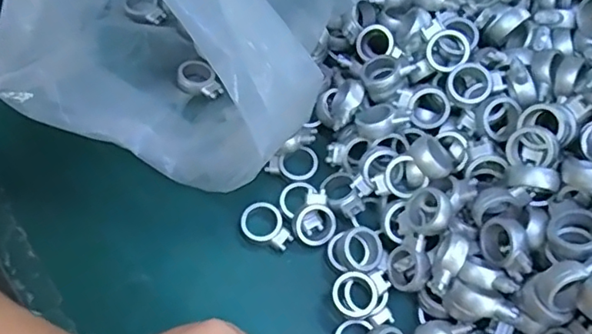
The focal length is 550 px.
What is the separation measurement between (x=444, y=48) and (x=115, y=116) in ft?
0.691

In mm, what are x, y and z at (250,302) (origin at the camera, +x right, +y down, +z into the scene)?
(-28, 82, 331)

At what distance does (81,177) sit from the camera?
0.355 meters

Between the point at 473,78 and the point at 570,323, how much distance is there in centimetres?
14.8

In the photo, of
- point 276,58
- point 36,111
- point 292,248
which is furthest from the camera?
point 292,248

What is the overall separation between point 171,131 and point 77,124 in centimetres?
5.7

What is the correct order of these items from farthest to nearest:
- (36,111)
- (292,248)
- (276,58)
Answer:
(292,248) > (36,111) > (276,58)

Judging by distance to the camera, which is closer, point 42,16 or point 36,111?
point 42,16

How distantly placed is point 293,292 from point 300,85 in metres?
0.128

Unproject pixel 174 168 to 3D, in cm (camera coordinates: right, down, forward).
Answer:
(-7.6, 0.1, 34.0)

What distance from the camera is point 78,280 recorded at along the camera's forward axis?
1.082 feet

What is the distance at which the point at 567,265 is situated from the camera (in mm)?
260

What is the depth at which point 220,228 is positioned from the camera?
340mm

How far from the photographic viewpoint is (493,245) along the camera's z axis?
29.8 cm

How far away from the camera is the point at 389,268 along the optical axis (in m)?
0.318

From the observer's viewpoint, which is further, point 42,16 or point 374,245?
point 374,245

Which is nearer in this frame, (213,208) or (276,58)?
(276,58)

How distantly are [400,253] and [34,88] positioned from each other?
8.93 inches

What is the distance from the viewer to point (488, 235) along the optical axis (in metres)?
0.298

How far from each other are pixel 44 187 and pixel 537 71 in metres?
0.313

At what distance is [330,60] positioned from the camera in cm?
38.7

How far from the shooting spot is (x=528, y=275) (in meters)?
0.280

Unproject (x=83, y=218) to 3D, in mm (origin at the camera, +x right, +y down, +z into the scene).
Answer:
(-134, 32, 345)
